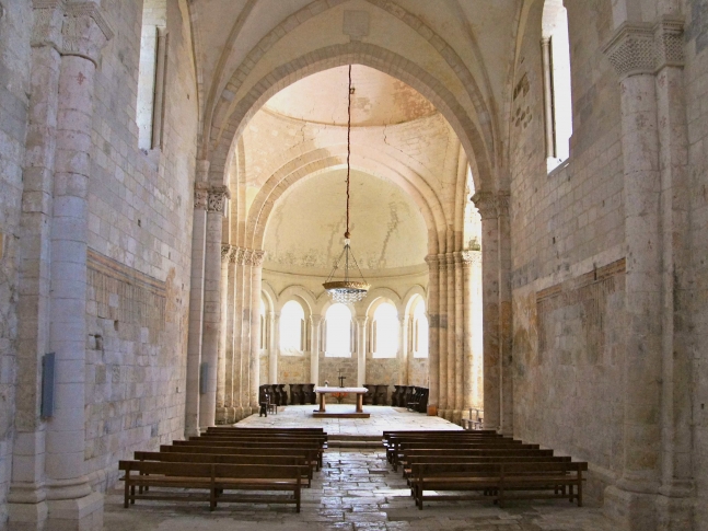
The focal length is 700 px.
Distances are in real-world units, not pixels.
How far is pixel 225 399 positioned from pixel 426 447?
12419 millimetres

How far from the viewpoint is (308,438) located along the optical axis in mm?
12656

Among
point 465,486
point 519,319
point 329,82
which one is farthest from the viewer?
point 329,82

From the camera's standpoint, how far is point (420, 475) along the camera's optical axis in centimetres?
901

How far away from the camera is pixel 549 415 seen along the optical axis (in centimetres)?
1235

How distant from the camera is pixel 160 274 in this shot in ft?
41.4

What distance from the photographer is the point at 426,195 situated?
2445cm

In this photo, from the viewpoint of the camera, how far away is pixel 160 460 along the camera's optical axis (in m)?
9.73

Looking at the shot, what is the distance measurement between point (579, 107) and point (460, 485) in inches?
241

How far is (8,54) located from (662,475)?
8517mm

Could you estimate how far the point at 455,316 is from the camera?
23.0 m

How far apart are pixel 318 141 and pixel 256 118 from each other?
95.4 inches

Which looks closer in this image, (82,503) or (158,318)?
(82,503)

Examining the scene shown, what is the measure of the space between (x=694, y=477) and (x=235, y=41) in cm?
1238

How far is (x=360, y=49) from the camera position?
17.3 m

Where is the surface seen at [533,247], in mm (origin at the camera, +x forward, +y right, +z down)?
(13556, 3503, -342)

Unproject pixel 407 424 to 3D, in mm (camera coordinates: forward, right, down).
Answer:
(20503, 1581, 4677)

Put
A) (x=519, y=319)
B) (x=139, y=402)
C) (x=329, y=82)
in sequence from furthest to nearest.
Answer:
(x=329, y=82)
(x=519, y=319)
(x=139, y=402)

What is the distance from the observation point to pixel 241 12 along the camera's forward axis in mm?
14983

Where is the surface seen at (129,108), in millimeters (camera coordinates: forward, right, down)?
(10734, -3449, -2406)

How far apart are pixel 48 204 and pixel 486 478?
6.39 m

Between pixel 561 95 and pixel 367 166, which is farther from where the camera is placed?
pixel 367 166

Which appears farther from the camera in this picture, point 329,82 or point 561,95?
point 329,82
